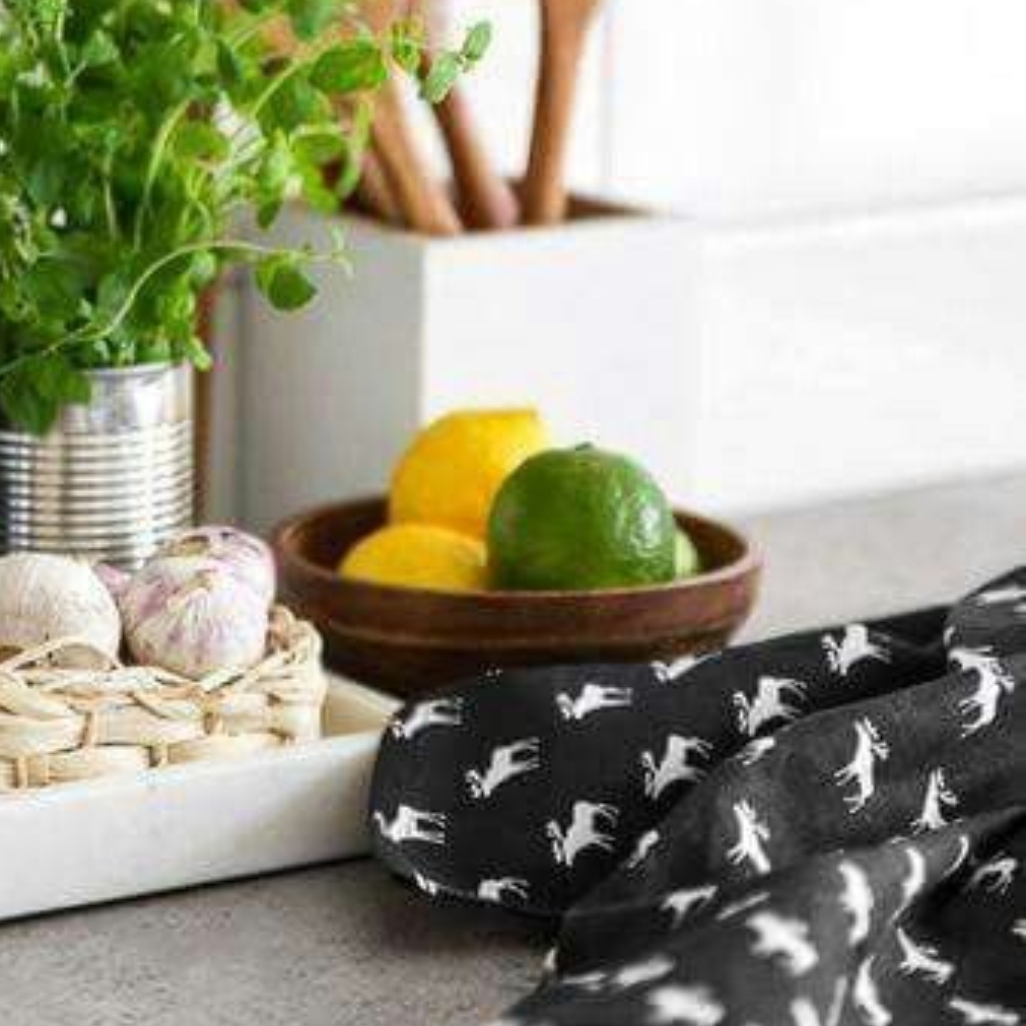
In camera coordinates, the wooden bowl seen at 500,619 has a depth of 160.2 centimetres.
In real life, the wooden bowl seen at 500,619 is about 13.6 centimetres long.
